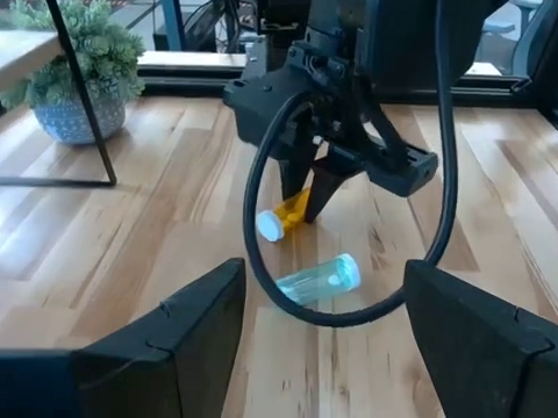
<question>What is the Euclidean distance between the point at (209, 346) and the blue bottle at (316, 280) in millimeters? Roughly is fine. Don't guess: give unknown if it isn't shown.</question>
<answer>208 mm</answer>
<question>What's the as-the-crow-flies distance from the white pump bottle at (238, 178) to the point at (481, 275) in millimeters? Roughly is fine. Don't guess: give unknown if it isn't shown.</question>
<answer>unknown</answer>
